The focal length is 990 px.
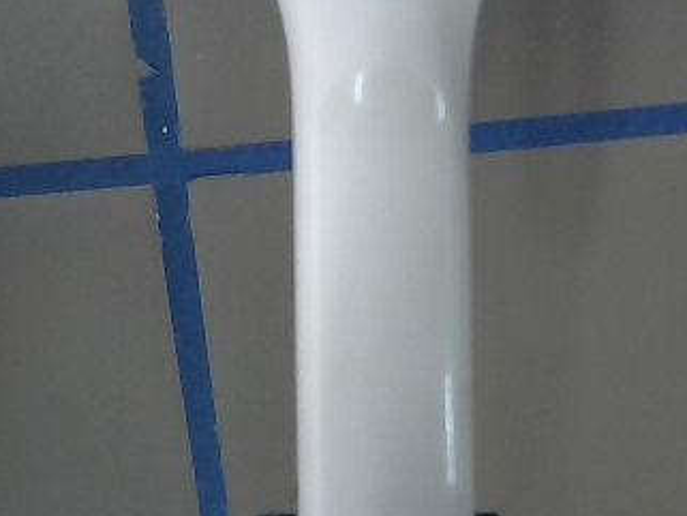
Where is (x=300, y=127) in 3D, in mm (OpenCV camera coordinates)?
(-6, -17, 131)

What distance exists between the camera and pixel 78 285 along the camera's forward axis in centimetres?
29.7

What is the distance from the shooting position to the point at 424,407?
0.128m

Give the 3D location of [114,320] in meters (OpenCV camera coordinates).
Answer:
(-0.071, 0.019, 0.304)

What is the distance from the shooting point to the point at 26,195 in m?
0.280

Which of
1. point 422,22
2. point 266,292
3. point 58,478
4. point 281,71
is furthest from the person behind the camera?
point 58,478

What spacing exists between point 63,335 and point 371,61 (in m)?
0.208

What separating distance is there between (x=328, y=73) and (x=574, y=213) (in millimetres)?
195

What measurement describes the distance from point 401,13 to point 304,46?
1.4 centimetres

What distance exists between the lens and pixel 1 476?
0.329 meters

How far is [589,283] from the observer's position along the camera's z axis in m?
0.321

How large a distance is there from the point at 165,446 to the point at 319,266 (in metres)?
0.219

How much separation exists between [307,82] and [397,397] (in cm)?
4.2

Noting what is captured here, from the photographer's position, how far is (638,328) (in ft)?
1.092

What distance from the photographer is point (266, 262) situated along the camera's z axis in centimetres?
30.2

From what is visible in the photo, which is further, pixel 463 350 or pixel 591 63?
pixel 591 63

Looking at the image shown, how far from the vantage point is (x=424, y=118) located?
126 mm

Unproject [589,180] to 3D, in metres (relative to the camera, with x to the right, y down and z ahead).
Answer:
(0.074, -0.023, 0.302)

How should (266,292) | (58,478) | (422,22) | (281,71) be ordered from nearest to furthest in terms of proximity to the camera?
(422,22) → (281,71) → (266,292) → (58,478)

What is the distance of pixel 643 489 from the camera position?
0.370 meters

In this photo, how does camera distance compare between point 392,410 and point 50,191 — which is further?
point 50,191

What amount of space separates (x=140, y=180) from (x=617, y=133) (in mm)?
140

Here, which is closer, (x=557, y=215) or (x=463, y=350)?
(x=463, y=350)
